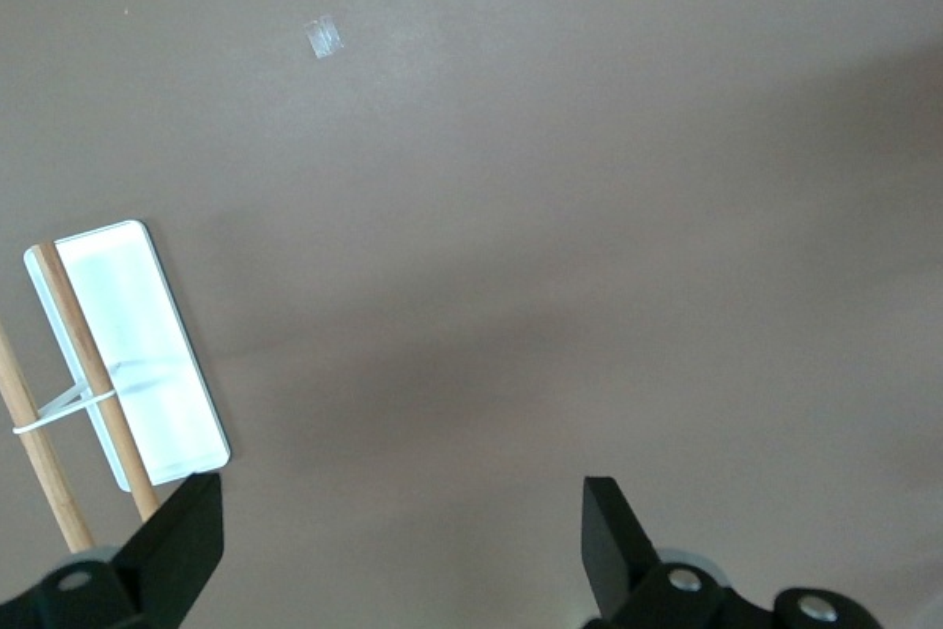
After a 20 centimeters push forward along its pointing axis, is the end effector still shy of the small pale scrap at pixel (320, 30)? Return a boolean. True
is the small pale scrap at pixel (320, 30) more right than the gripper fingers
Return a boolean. False
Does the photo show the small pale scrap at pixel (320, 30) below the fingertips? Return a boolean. False
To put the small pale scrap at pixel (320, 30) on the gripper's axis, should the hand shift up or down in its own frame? Up
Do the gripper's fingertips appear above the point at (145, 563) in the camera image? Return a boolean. True
